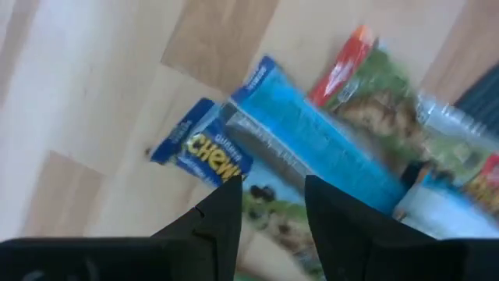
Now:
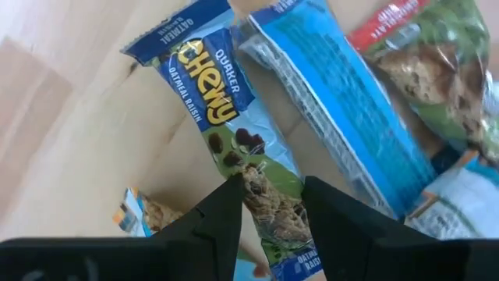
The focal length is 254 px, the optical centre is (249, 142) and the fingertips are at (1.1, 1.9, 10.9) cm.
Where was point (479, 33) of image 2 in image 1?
[402, 81]
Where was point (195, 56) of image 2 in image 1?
[201, 145]
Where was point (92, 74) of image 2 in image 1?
[117, 163]
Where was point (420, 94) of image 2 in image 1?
[374, 130]
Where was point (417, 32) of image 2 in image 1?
[357, 87]
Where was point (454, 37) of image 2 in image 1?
[385, 86]
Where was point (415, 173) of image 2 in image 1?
[387, 194]
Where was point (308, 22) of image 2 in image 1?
[273, 94]
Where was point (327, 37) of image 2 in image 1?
[290, 103]
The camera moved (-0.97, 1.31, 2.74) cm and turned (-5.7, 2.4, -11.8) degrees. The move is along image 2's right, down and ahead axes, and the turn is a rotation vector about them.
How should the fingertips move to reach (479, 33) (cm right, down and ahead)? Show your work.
Same point in image 1: (402, 81)
Lens distortion: small
With the camera's turn undone = (402, 81) rotated by (5.7, -2.4, 11.8) degrees = (403, 88)
Shift in x = 403 - 479 = -76 px
Pixels from centre = 403 - 249 = 154 px
Depth = (focal length * move right - pixels from centre * move ahead) / shift = (254 * (-0.97) - 154 * 2.74) / (-76) = (-246.38 - 421.96) / (-76) = -668.34 / (-76) = 8.8 cm
Right of the camera = (x - centre x) * depth / focal length = (479 - 249) * 8.8 / 254 = 8.0 cm
Down from the camera = (y - centre y) * depth / focal length = (33 - 142) * 8.8 / 254 = -3.8 cm
From the fingertips = (right, down, depth) - fingertips = (8.0, -3.8, 8.8) - (1.1, 1.9, 10.9) = (6.9, -5.7, -2.1) cm
Would the fingertips close on that exact spot? no
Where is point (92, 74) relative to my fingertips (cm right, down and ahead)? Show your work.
Same point in image 1: (117, 163)
Lens distortion: small
With the camera's turn undone = (117, 163) rotated by (5.7, -2.4, 11.8) degrees = (104, 109)
Shift in y = 109 - 74 = 35 px
Pixels from centre = 109 - 142 = -33 px
Depth = (focal length * move down - pixels from centre * move ahead) / shift = (254 * 1.31 - (-33) * 2.74) / 35 = (332.74 - (-90.42)) / 35 = 423.16 / 35 = 12.1 cm
Right of the camera = (x - centre x) * depth / focal length = (92 - 249) * 12.1 / 254 = -7.5 cm
Down from the camera = (y - centre y) * depth / focal length = (74 - 142) * 12.1 / 254 = -3.2 cm
From the fingertips = (right, down, depth) - fingertips = (-7.5, -3.2, 12.1) - (1.1, 1.9, 10.9) = (-8.6, -5.1, 1.2) cm
Would the fingertips close on that exact spot? no
